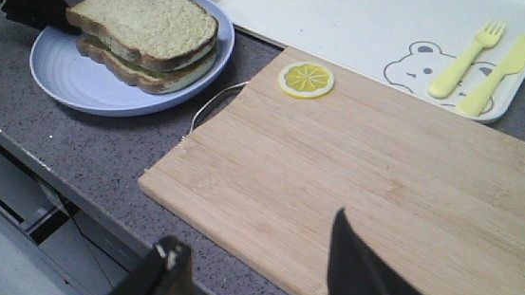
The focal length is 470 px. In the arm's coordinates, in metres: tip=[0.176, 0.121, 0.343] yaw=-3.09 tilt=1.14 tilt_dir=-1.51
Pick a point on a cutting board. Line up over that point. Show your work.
Cutting board: pixel (447, 196)
Where the gripper would land: below the image
Gap right in the image ≈ 0.151 m
Gap up in the image ≈ 0.177 m
Image right, in the arm's axes = (cos(yaw), sin(yaw)) = (cos(-3.09), sin(-3.09)) = (-0.999, -0.052)
Image up, in the arm's axes = (-sin(yaw), cos(yaw)) = (0.052, -0.999)
Move = gap right × image right + gap up × image up = 0.151 × (-0.999, -0.052) + 0.177 × (0.052, -0.999) = (-0.142, -0.185) m
Target = tip + move = (0.176, 0.121) + (-0.142, -0.185) = (0.034, -0.064) m
Distance to move = √((-0.142)² + (-0.185)²) = 0.233 m
Lined up before moving (within 0.02 m)? 0.233 ≥ 0.02, so no
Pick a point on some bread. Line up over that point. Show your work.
Bread: pixel (157, 28)
Where the gripper would land: below the image
Gap right in the image ≈ -0.106 m
Gap up in the image ≈ 0.374 m
Image right, in the arm's axes = (cos(yaw), sin(yaw)) = (cos(-3.09), sin(-3.09)) = (-0.999, -0.052)
Image up, in the arm's axes = (-sin(yaw), cos(yaw)) = (0.052, -0.999)
Move = gap right × image right + gap up × image up = -0.106 × (-0.999, -0.052) + 0.374 × (0.052, -0.999) = (0.125, -0.368) m
Target = tip + move = (0.176, 0.121) + (0.125, -0.368) = (0.301, -0.247) m
Distance to move = √(0.125² + (-0.368)²) = 0.389 m
Lined up before moving (within 0.02 m)? 0.389 ≥ 0.02, so no
